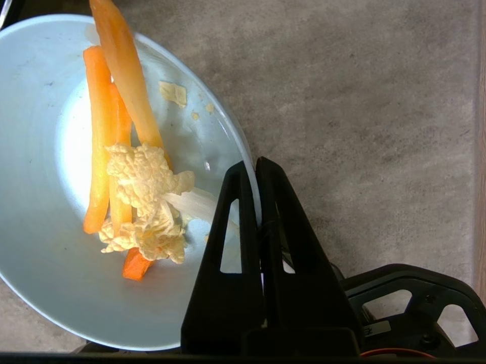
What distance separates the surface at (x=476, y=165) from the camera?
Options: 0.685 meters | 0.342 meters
0.685 meters

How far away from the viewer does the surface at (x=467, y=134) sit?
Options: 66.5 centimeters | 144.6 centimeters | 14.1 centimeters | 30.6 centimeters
66.5 centimeters

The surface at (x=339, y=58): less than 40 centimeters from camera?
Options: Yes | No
No

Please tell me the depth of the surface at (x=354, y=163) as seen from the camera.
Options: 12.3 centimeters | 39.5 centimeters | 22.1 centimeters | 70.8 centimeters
70.8 centimeters

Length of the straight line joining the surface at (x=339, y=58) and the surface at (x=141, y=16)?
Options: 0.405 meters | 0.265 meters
0.405 meters

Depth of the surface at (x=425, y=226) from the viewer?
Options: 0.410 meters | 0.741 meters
0.741 meters

